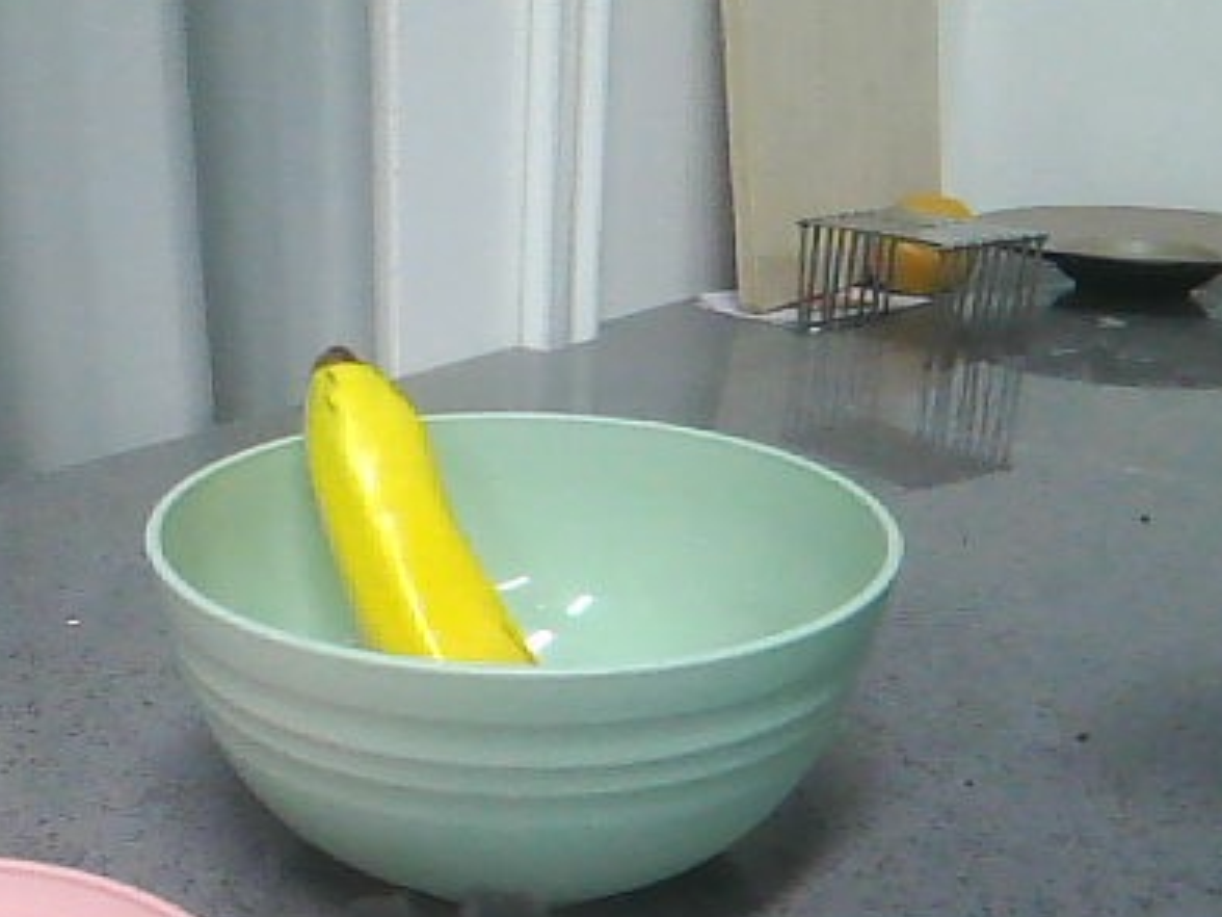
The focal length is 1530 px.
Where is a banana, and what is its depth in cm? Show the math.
Location: (422, 594)
Opposite edges: (334, 552), (447, 498)
Size in the image = √((447 − 334)² + (552 − 498)²) = 125 px
Real size ≈ 3.7 cm
Distance = focal length × real size ÷ size in the image = 1530 × 3.7 ÷ 125 = 45.3 cm
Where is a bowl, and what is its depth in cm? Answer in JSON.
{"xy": [693, 578], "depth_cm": 47.3}
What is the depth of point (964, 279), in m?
1.062
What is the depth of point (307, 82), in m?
0.824
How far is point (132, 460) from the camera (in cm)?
76.4
